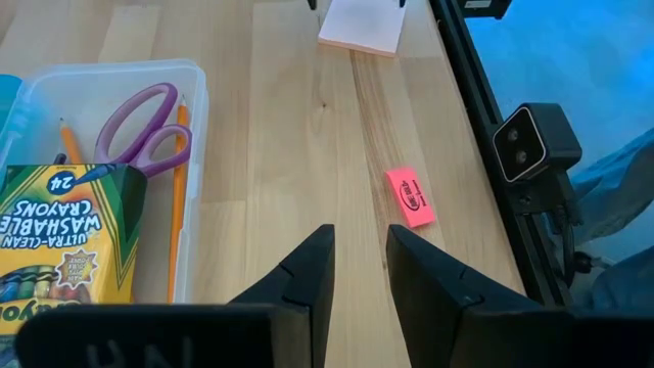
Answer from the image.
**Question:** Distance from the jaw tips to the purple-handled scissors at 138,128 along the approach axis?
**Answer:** approximately 0.169 m

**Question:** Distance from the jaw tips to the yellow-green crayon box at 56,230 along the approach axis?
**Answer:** approximately 0.068 m

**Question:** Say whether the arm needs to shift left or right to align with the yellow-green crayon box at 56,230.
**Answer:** left

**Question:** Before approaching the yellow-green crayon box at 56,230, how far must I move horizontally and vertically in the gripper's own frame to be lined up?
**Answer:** left: 0.165 m / down: 0.031 m

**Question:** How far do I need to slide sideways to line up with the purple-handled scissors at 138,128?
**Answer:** left: 0.165 m

